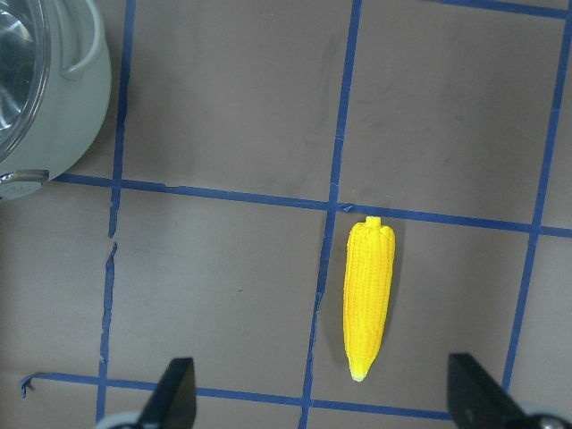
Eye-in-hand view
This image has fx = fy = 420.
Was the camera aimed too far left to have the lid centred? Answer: no
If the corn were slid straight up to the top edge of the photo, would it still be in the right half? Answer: yes
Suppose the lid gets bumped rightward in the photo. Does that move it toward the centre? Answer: yes
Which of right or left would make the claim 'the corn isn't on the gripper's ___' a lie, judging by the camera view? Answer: right
